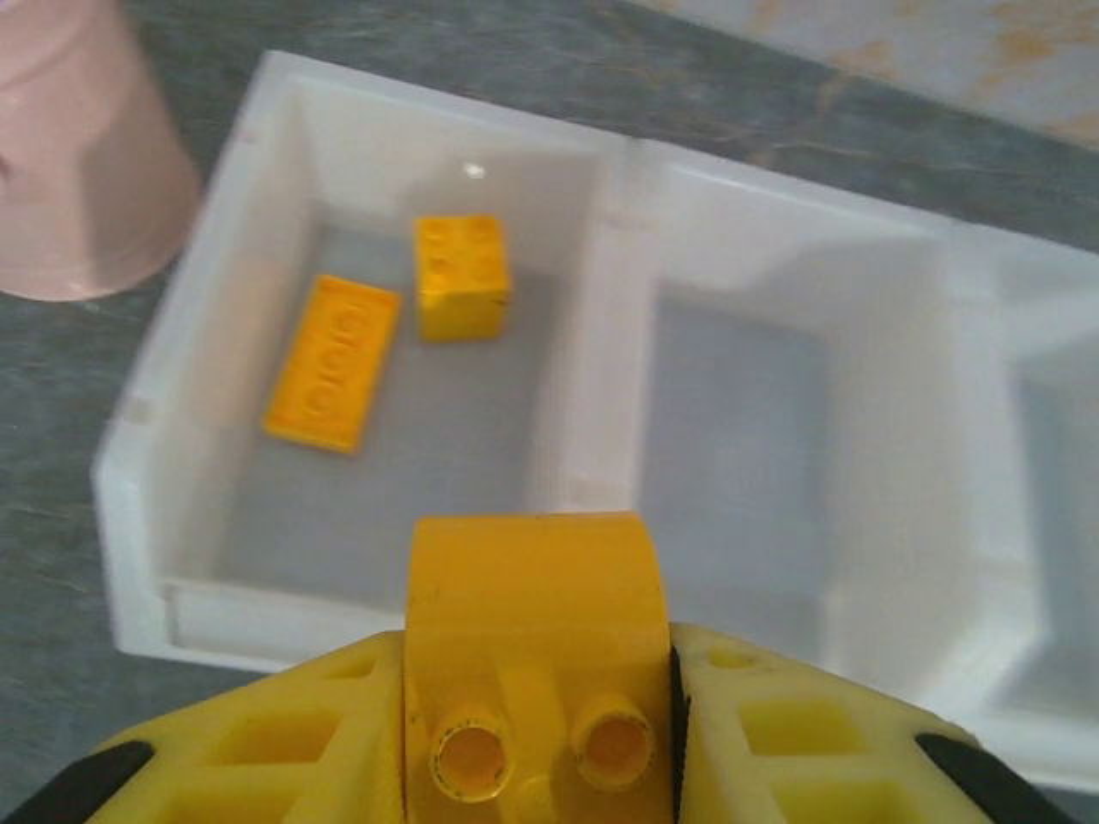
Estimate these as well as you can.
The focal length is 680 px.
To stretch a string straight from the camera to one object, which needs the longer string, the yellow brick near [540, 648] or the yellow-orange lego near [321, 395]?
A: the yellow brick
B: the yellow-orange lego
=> B: the yellow-orange lego
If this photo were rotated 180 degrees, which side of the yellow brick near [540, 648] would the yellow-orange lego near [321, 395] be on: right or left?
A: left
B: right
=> B: right
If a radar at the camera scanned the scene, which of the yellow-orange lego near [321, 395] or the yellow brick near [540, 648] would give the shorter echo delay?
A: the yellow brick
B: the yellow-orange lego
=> A: the yellow brick
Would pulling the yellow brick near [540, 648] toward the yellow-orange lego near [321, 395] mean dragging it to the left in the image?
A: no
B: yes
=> B: yes
